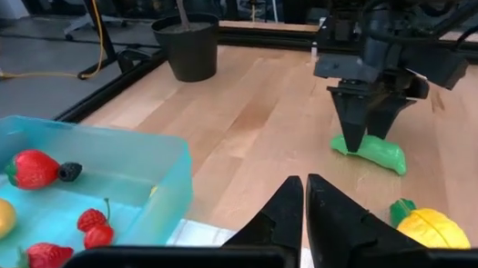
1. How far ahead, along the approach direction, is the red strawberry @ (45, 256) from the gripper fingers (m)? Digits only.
0.097
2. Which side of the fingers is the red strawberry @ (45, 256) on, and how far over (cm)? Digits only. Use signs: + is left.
+19.7
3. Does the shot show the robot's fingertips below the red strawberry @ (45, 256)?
no
